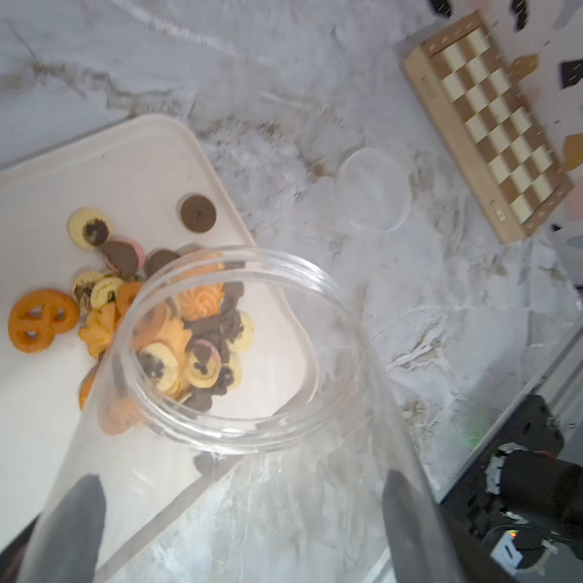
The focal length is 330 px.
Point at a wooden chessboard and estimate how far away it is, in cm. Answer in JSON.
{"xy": [486, 127], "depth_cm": 37.2}
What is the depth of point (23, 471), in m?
0.225
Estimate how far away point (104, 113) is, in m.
0.270
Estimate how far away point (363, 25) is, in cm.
37.0
